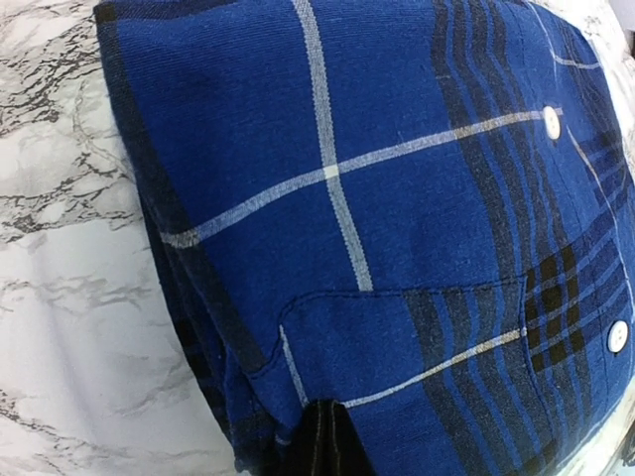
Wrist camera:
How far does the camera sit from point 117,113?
It's 7.9 cm away.

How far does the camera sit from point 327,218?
Roughly 9.6 cm from the viewpoint.

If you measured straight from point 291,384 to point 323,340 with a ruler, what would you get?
Straight line: 1.6 cm.

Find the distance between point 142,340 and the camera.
Approximately 8.3 cm.

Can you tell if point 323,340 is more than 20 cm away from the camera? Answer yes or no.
no

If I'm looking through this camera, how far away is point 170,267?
Around 8.6 cm.

